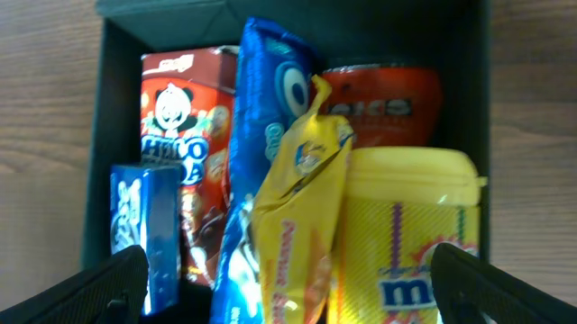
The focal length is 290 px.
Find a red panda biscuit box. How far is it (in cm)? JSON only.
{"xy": [187, 95], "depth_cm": 16.6}
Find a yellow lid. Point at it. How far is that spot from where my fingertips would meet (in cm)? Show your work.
Where the fingertips would meet: at (285, 267), depth ≈ 9.5 cm
Yellow lid: at (411, 175), depth ≈ 10.3 cm
Ahead = object depth − fingertip depth = 10.3 − 9.5 = 0.8 cm
Right of the fingertips ≈ 4.4 cm
Down from the fingertips ≈ -3.0 cm
Total distance = √(ahead² + right² + down²) = √(0.8² + 4.4² + (-3.0)²) = 5.4 cm
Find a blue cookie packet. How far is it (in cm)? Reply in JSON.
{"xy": [145, 185], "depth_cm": 14.7}
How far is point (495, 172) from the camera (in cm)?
18.0
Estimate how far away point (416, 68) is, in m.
0.179
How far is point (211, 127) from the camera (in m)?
0.169
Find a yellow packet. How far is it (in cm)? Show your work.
Pixel: (297, 202)
Edge pixels: (258, 194), (340, 206)
Size in pixels = √((340 − 258)² + (206 − 194)²) = 83 px
True size ≈ 3.4 cm
Depth = focal length × true size ÷ size in pixels = 290 × 3.4 ÷ 83 = 11.9 cm
